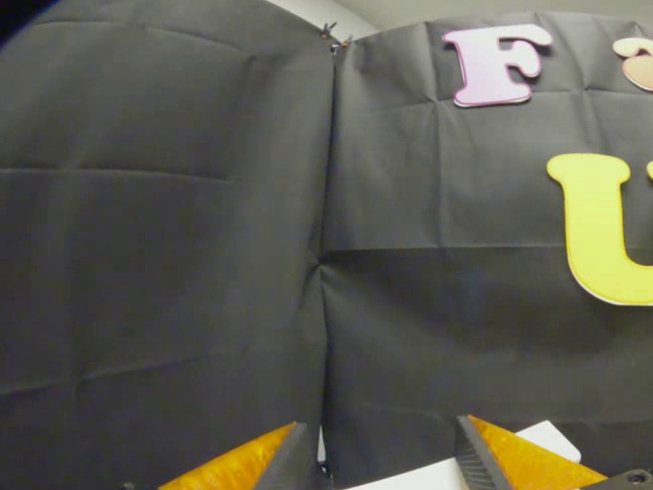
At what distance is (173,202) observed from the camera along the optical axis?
56.8cm

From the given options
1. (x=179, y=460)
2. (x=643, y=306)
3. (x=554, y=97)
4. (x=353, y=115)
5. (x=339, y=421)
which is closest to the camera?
(x=643, y=306)

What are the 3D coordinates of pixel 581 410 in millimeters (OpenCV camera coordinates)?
(487, 351, 400)

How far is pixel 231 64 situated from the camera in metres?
0.67

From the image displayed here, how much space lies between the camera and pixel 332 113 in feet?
2.94

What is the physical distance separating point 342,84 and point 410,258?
673mm

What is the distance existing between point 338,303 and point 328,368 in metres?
0.19

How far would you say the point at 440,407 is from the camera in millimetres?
566

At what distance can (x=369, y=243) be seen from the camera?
733 mm

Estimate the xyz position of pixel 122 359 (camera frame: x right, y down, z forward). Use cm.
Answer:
(-37.0, 20.7, 45.4)

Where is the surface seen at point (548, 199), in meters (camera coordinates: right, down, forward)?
(0.420, -0.116, 0.516)

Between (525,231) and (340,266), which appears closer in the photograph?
(525,231)

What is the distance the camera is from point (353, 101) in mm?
869

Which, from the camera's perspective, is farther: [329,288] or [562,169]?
[329,288]

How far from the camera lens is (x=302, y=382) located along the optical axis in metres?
0.69

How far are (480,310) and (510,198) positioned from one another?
0.867 ft

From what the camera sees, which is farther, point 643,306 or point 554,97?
point 554,97

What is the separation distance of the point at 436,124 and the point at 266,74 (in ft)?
1.52

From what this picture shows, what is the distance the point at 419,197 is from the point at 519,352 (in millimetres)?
425

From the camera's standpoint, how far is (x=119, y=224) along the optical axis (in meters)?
0.49

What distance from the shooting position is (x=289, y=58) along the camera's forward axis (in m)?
0.81

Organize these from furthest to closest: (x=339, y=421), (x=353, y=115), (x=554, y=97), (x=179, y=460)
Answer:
(x=353, y=115) → (x=339, y=421) → (x=554, y=97) → (x=179, y=460)

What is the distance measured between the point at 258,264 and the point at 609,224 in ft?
2.34
